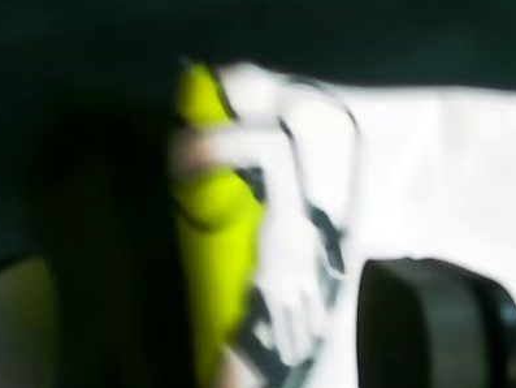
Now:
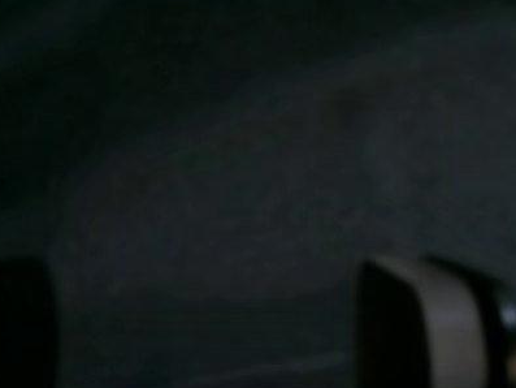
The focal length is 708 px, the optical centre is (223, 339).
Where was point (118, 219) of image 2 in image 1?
out of view
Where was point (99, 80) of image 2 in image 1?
out of view
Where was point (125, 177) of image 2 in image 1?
out of view
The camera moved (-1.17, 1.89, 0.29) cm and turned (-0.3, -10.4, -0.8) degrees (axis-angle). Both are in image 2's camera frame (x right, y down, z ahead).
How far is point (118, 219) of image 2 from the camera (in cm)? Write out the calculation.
Match in image 1: out of view, so can't triangulate
Estimated depth ≈ 20.1 cm
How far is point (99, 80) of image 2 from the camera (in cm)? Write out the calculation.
Match in image 1: out of view, so can't triangulate
Estimated depth ≈ 19.4 cm
